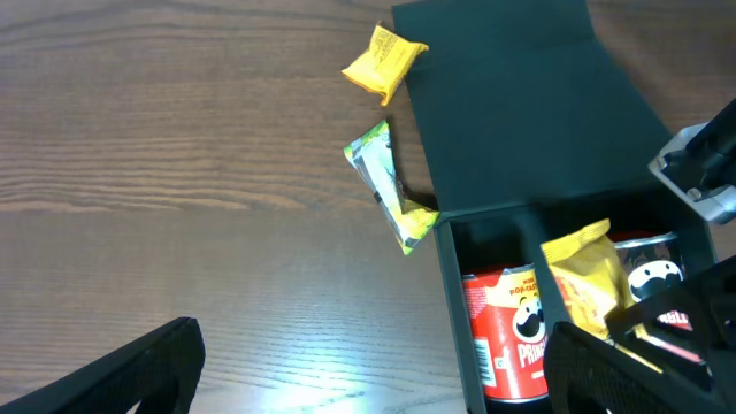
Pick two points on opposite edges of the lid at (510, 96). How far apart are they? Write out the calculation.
True size ~ 19.4 cm
Endpoints: (416, 114), (625, 75)
Size in the image = sqrt((625 - 416)**2 + (114 - 75)**2) = 213 px
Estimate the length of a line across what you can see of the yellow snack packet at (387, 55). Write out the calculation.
True size ~ 6.1 cm
Endpoints: (364, 87), (401, 38)
Size in the image = sqrt((401 - 364)**2 + (87 - 38)**2) = 61 px
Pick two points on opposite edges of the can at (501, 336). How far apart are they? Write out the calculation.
True size ~ 5.8 cm
Endpoints: (474, 341), (546, 328)
Size in the image = sqrt((546 - 474)**2 + (341 - 328)**2) = 73 px
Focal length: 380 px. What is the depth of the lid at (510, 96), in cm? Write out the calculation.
Depth = focal length * true size / size in the image = 380 * 19.4 / 213 = 34.6 cm
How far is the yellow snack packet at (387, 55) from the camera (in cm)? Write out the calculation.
Depth = focal length * true size / size in the image = 380 * 6.1 / 61 = 38.0 cm
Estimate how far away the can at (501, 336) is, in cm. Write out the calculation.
Depth = focal length * true size / size in the image = 380 * 5.8 / 73 = 30.2 cm
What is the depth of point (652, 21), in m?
0.379
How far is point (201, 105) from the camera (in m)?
0.406
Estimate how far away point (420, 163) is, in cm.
38.1
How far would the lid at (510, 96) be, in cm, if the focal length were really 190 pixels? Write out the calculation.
Depth = focal length * true size / size in the image = 190 * 19.4 / 213 = 17.3 cm
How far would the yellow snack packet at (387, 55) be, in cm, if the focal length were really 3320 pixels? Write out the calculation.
Depth = focal length * true size / size in the image = 3320 * 6.1 / 61 = 332.0 cm
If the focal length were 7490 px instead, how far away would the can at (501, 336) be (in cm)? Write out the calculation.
Depth = focal length * true size / size in the image = 7490 * 5.8 / 73 = 595.1 cm
